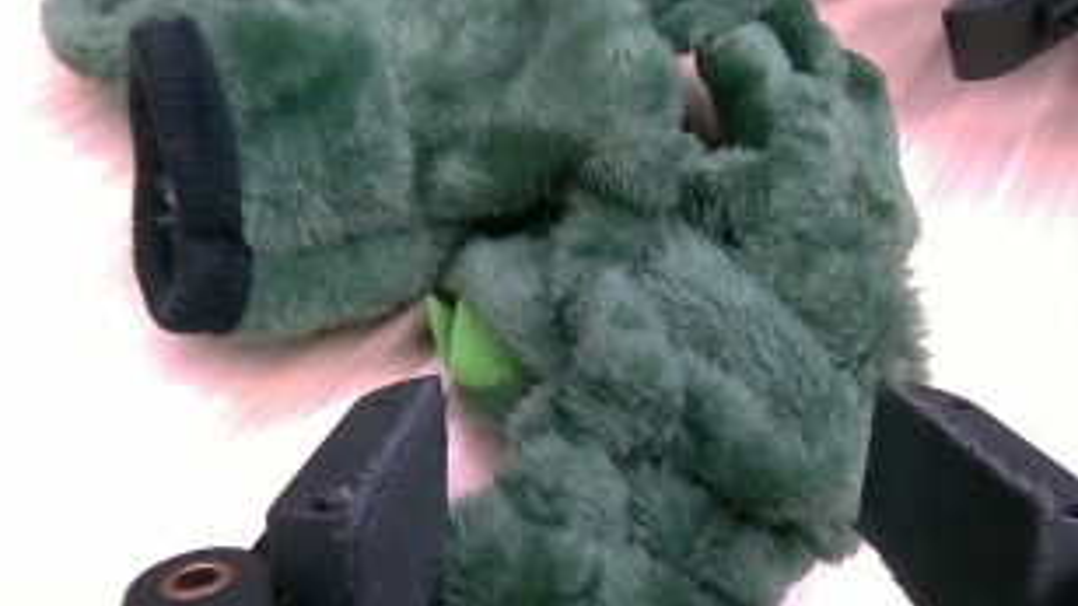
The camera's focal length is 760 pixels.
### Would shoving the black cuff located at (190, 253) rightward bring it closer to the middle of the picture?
yes

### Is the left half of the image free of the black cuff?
no

